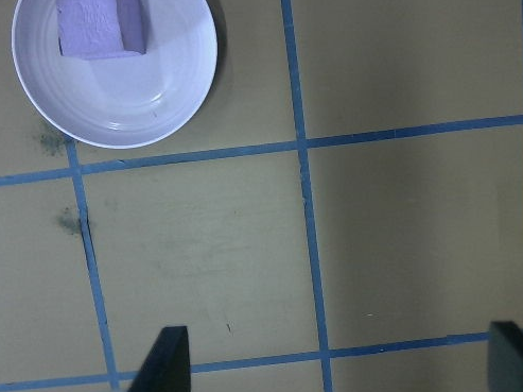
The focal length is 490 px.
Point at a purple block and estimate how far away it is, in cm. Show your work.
Location: (99, 12)
Edges: (58, 23), (140, 15)
Apparent size = sqrt((140 - 58)**2 + (23 - 15)**2) = 82 px
True size ~ 7.4 cm
Depth = focal length * true size / apparent size = 490 * 7.4 / 82 = 44.2 cm
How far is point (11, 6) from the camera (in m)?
0.490
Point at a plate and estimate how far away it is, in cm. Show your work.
Location: (122, 102)
Edges: (12, 43), (216, 43)
Apparent size = 216 - 12 = 204 px
True size ~ 19.6 cm
Depth = focal length * true size / apparent size = 490 * 19.6 / 204 = 47.1 cm
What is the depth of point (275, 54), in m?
0.498
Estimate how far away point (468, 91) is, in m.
0.505
